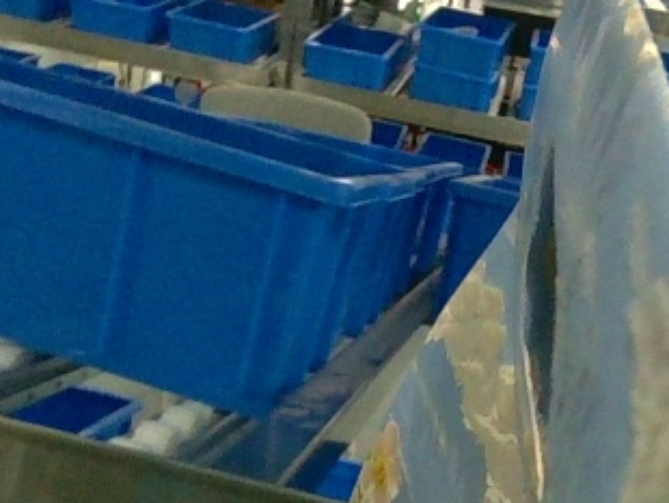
* **distance from the spot at (667, 488) to the flower gift bag located at (618, 450):** 1.0 cm.
* **depth reading for the flower gift bag located at (618, 450):** 7.3 cm.
* **camera-to-spot at (667, 488) distance:** 6.3 cm.
* **the spot at (475, 495) z distance from camera:** 11.8 cm.
* **the spot at (437, 409) range from camera:** 14.1 cm.
* **the spot at (78, 262) vs the spot at (665, 91) depth delta:** 50.3 cm.
